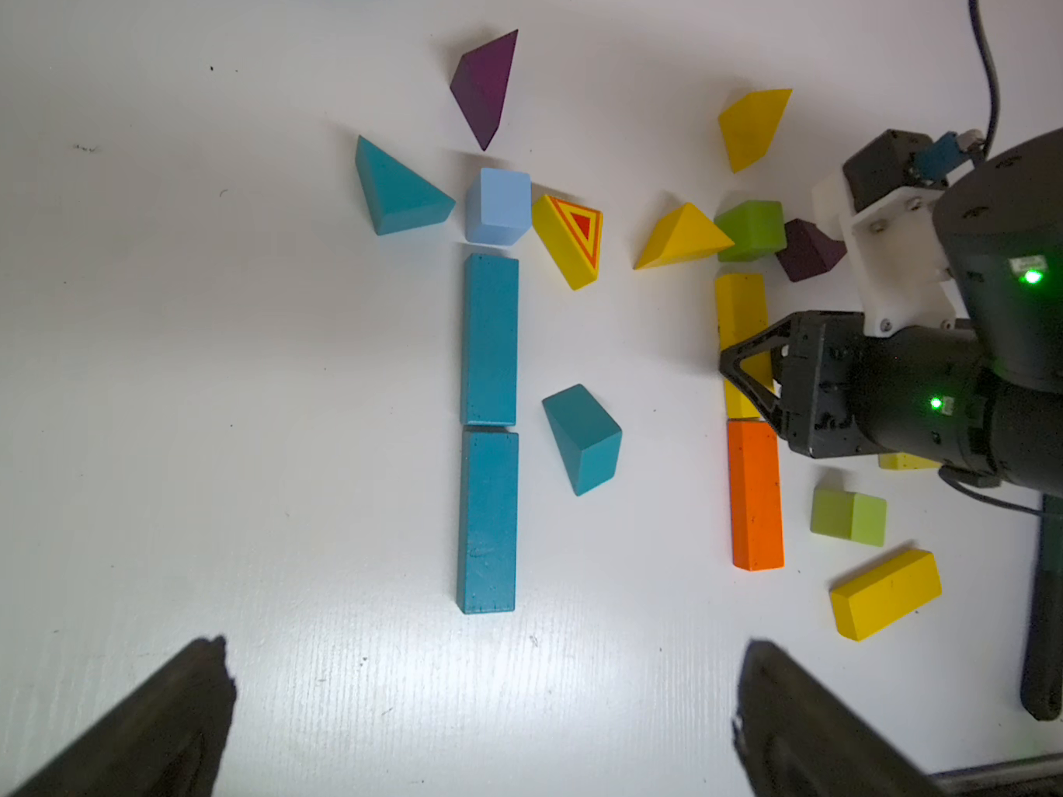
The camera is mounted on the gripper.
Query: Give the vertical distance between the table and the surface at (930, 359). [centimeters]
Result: Its height is 12.9 cm.
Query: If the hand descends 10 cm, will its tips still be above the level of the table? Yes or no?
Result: Yes
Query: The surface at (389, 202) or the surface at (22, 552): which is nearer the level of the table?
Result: It's the surface at (22, 552).
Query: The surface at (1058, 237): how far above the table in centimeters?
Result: Its height is 19.6 cm.
